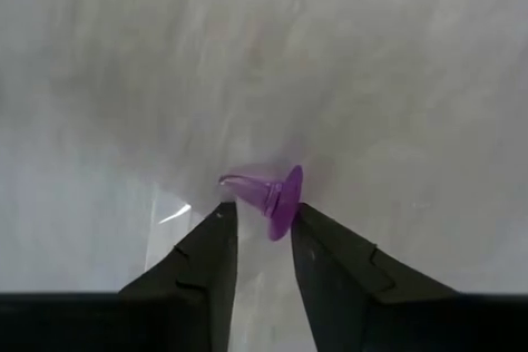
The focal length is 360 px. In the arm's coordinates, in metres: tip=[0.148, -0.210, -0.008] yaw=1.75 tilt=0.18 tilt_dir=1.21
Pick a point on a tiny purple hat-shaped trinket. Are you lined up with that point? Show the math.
Tiny purple hat-shaped trinket: pixel (279, 193)
Going straight down, the gripper lands at: (264, 217)
Error right in the picture ≈ 0.004 m
Error up in the picture ≈ 0.008 m
Picture right, in the arm's axes = (cos(yaw), sin(yaw)) = (cos(1.75), sin(1.75)) = (-0.178, 0.984)
Picture up, in the arm's axes = (-sin(yaw), cos(yaw)) = (-0.984, -0.178)
Move = error right × picture right + error up × picture up = 0.004 × (-0.178, 0.984) + 0.008 × (-0.984, -0.178) = (-0.009, 0.003) m
New position = tip + move = (0.148, -0.210) + (-0.009, 0.003) = (0.139, -0.207) m
Length of the move = √((-0.009)² + 0.003²) = 0.009 m
Lined up (within 0.02 m)? 0.009 < 0.02, so yes
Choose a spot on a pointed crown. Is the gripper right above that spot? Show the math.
Pointed crown: pixel (245, 184)
Going straight down, the gripper lands at: (264, 217)
Error right in the picture ≈ -0.006 m
Error up in the picture ≈ 0.012 m
Picture right, in the arm's axes = (cos(yaw), sin(yaw)) = (cos(1.75), sin(1.75)) = (-0.178, 0.984)
Picture up, in the arm's axes = (-sin(yaw), cos(yaw)) = (-0.984, -0.178)
Move = error right × picture right + error up × picture up = -0.006 × (-0.178, 0.984) + 0.012 × (-0.984, -0.178) = (-0.011, -0.008) m
New position = tip + move = (0.148, -0.210) + (-0.011, -0.008) = (0.137, -0.218) m
Length of the move = √((-0.011)² + (-0.008)²) = 0.014 m
Lined up (within 0.02 m)? 0.014 < 0.02, so yes
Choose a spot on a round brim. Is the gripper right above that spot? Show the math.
Round brim: pixel (277, 227)
Going straight down, the gripper lands at: (264, 217)
Error right in the picture ≈ 0.004 m
Error up in the picture ≈ -0.004 m
Picture right, in the arm's axes = (cos(yaw), sin(yaw)) = (cos(1.75), sin(1.75)) = (-0.178, 0.984)
Picture up, in the arm's axes = (-sin(yaw), cos(yaw)) = (-0.984, -0.178)
Move = error right × picture right + error up × picture up = 0.004 × (-0.178, 0.984) + (-0.004) × (-0.984, -0.178) = (0.003, 0.005) m
New position = tip + move = (0.148, -0.210) + (0.003, 0.005) = (0.151, -0.205) m
Length of the move = √(0.003² + 0.005²) = 0.006 m
Lined up (within 0.02 m)? 0.006 < 0.02, so yes
